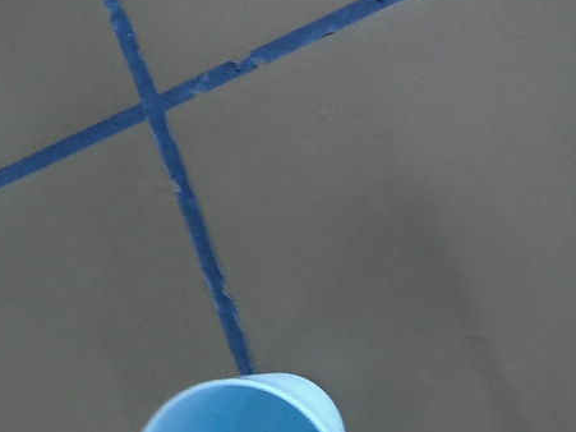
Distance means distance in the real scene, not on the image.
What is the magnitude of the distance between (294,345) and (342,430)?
0.044 m

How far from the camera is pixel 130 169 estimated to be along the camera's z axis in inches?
12.14

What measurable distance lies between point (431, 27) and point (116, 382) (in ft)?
0.769

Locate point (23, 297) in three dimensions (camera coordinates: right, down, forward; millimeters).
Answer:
(-140, 43, 313)

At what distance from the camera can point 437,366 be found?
26.9cm

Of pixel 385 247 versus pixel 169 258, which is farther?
pixel 169 258

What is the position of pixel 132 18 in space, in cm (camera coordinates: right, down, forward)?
(-8.4, -10.6, 31.7)

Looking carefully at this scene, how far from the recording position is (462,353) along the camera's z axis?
267 mm

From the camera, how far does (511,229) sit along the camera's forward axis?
10.56 inches

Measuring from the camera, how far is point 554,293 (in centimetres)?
26.2

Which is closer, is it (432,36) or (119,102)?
(432,36)

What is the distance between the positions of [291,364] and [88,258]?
11.9cm

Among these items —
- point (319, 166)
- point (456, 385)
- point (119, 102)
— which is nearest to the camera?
point (456, 385)

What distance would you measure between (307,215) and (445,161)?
70mm

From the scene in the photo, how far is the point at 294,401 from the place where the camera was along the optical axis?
0.653 ft

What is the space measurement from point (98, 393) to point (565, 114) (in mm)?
262

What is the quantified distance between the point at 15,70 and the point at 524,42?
0.875ft

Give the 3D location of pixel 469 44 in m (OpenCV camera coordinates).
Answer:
(0.086, -0.082, 0.280)

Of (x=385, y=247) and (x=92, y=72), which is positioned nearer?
(x=385, y=247)

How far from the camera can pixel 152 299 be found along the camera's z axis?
29.9cm

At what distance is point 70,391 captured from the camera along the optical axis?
0.993ft

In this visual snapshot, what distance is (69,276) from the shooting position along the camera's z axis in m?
0.309

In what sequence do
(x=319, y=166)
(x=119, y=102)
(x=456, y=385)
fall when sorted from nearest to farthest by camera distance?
(x=456, y=385) → (x=319, y=166) → (x=119, y=102)
